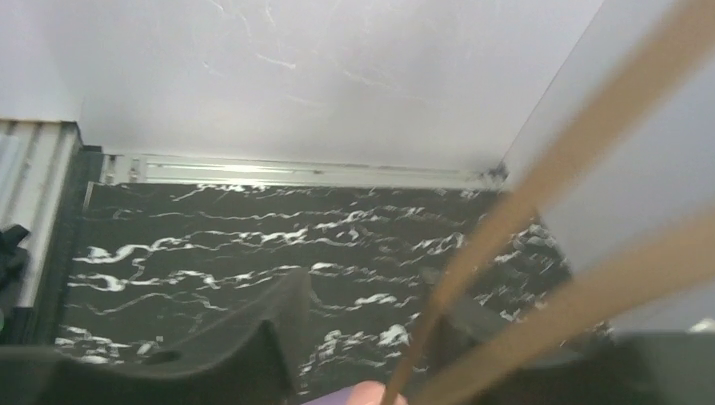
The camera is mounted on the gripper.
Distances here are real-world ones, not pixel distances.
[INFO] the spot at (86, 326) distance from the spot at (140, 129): 32.2 cm
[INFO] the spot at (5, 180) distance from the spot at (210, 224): 24.7 cm
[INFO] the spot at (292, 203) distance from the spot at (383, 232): 14.0 cm
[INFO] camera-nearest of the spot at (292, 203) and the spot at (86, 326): the spot at (86, 326)
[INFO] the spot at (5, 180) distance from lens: 53.7 cm
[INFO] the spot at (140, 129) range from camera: 65.6 cm
